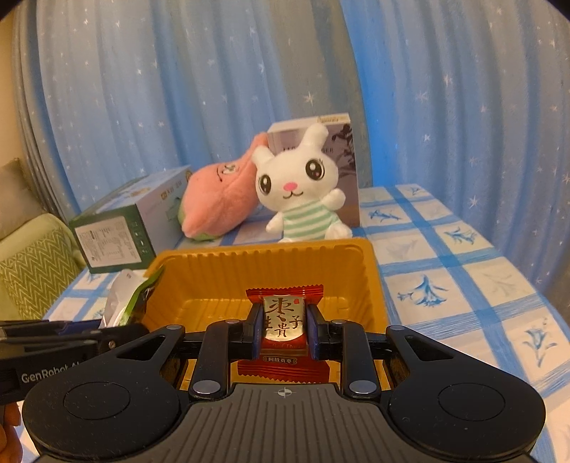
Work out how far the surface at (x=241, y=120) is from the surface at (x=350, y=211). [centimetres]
42.8 cm
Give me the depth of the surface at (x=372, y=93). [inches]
21.2 in
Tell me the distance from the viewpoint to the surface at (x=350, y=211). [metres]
0.443 m
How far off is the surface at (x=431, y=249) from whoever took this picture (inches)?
14.3 in
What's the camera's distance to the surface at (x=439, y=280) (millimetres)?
305 mm
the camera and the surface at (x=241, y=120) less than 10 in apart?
no
